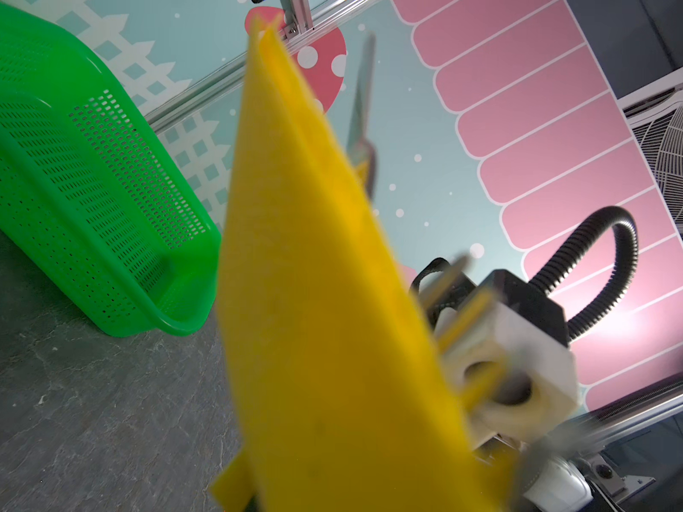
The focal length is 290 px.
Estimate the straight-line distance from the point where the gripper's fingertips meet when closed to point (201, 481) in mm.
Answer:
409

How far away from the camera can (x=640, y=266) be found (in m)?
0.633

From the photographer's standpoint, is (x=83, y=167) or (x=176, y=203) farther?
(x=176, y=203)

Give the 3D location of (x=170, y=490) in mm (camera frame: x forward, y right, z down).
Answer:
(331, -202, 257)

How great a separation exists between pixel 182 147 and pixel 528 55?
2.607ft

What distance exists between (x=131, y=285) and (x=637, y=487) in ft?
3.035

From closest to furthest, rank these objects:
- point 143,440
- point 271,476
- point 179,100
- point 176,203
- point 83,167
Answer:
point 271,476
point 143,440
point 83,167
point 176,203
point 179,100

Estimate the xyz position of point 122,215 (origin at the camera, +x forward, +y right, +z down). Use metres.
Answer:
(0.437, -0.351, -0.061)

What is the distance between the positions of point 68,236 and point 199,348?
28.2 cm

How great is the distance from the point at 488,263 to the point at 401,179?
25.7 cm

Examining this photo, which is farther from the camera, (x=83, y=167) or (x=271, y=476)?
(x=83, y=167)

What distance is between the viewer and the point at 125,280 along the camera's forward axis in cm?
27.5

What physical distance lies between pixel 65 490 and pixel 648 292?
0.974m

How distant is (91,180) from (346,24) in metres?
0.590

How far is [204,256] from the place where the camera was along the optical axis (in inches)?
19.91

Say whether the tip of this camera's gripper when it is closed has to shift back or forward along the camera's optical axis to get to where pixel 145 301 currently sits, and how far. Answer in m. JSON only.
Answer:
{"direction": "forward", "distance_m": 0.194}

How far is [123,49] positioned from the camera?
18.06 inches

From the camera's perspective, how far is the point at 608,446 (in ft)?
2.099

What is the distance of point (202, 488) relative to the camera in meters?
0.375

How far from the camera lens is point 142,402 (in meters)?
0.343

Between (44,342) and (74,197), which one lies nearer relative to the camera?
(44,342)

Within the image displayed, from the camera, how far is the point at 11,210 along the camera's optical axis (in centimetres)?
25.3

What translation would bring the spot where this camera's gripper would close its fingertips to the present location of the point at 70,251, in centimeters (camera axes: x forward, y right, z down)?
(17.6, -26.6, -5.3)

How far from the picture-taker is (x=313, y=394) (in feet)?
0.233

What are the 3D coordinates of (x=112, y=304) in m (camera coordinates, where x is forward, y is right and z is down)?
(0.303, -0.254, 0.050)

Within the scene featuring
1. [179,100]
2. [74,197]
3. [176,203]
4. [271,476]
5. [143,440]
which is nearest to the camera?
[271,476]

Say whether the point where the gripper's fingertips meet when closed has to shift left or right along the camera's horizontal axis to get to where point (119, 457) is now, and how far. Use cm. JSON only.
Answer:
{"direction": "left", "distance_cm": 22.8}
